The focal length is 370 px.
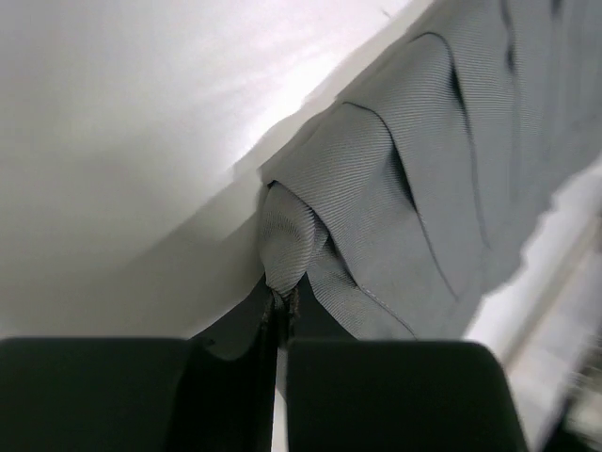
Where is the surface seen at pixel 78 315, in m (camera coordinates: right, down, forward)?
(-0.064, 0.025, 0.106)

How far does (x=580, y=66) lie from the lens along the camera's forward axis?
24.7cm

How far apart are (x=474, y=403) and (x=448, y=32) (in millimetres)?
158

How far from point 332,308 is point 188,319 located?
57 millimetres

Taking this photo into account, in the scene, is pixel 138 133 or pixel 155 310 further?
pixel 155 310

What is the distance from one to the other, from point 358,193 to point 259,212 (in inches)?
1.46

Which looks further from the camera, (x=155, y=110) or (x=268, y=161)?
(x=268, y=161)

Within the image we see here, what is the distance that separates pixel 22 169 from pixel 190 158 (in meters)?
0.042

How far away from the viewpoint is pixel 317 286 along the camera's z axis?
5.70 inches

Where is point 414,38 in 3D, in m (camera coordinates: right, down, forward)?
(0.048, -0.081, 0.155)

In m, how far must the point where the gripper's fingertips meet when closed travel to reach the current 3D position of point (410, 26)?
0.116

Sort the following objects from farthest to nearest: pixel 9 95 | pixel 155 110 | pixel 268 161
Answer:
pixel 268 161, pixel 155 110, pixel 9 95

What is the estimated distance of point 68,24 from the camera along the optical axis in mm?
84

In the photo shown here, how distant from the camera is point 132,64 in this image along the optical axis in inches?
3.74

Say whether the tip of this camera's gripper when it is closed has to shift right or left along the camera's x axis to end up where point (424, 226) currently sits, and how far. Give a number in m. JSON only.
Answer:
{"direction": "right", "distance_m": 0.066}

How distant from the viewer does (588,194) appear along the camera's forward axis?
42.4 centimetres

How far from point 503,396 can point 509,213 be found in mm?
255

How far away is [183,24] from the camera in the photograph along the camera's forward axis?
10.0 centimetres

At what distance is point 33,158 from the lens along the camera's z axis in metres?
0.088

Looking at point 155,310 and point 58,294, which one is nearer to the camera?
point 58,294

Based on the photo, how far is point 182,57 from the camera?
10.2 cm

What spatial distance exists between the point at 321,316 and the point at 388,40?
11.9 centimetres

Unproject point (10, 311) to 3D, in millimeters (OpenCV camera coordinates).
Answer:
(-75, 21, 95)

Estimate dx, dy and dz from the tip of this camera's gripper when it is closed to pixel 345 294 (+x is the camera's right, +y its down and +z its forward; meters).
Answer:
(0.025, 0.011, 0.008)

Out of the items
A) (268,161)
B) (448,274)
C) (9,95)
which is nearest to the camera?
(9,95)

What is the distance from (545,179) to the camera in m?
0.280

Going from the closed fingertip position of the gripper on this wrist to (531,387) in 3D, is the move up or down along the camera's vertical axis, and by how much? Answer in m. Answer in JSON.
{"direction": "down", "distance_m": 0.215}
